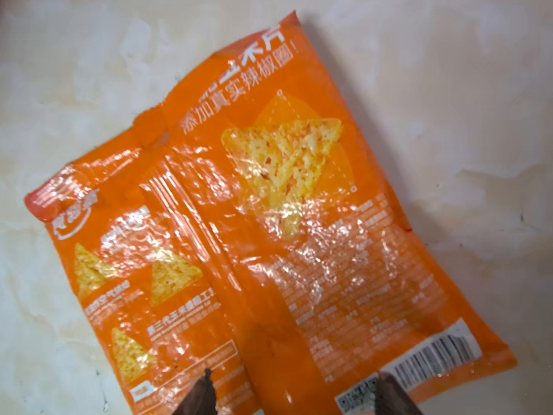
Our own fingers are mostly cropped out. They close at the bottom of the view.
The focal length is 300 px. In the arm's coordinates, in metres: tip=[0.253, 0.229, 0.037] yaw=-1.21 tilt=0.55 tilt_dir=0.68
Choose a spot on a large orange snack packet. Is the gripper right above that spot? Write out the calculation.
Large orange snack packet: pixel (346, 301)
Going straight down, the gripper lands at: (291, 386)
Offset right in the image ≈ 0.017 m
Offset up in the image ≈ 0.026 m
Image right, in the arm's axes = (cos(yaw), sin(yaw)) = (cos(-1.21), sin(-1.21)) = (0.353, -0.936)
Image up, in the arm's axes = (-sin(yaw), cos(yaw)) = (0.936, 0.353)
Move = offset right · image right + offset up · image up = 0.017 · (0.353, -0.936) + 0.026 · (0.936, 0.353) = (0.030, -0.007) m
Goal = tip + move = (0.253, 0.229) + (0.030, -0.007) = (0.283, 0.222) m
Length of the move = √(0.030² + (-0.007)²) = 0.031 m
Lined up (within 0.02 m)? 0.031 ≥ 0.02, so no
